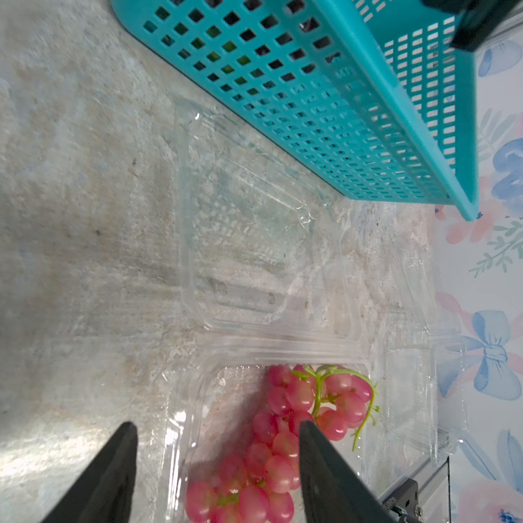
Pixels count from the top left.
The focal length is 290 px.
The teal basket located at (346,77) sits 15.9 cm from the gripper's fingertips.
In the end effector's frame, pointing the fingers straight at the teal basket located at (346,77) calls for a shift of 6.2 cm right and 10.1 cm up.
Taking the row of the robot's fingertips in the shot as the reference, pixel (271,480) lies below it.
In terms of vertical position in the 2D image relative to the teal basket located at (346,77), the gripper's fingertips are further down.
